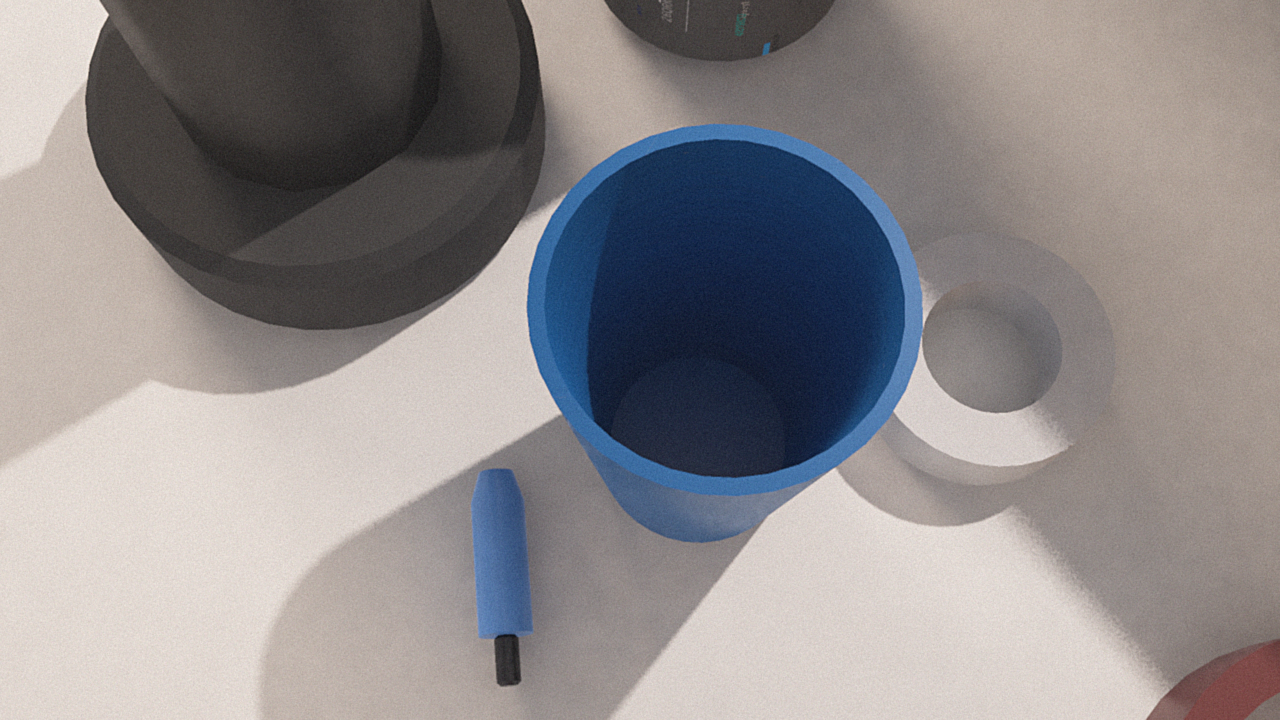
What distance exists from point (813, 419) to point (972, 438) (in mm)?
39

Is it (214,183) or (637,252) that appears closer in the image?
(637,252)

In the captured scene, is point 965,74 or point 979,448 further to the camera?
point 965,74

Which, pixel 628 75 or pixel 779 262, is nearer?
pixel 779 262

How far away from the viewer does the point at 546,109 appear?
344 millimetres

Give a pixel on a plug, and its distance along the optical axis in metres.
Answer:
[501, 569], 0.295 metres

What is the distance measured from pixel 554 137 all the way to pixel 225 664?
15.0cm

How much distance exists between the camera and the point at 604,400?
29.8cm

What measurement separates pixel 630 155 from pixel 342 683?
5.58 inches

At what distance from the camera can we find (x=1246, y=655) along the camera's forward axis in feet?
0.919

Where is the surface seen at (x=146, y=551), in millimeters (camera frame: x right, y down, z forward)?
(-113, 44, 308)

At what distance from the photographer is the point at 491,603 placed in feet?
0.961

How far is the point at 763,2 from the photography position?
12.53 inches

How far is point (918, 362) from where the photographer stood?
0.995 feet

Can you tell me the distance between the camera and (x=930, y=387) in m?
0.301

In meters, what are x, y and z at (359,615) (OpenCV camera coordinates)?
(-0.064, 0.058, 0.303)

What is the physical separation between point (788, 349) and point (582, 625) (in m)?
0.078

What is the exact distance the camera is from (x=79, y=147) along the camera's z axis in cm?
33.9
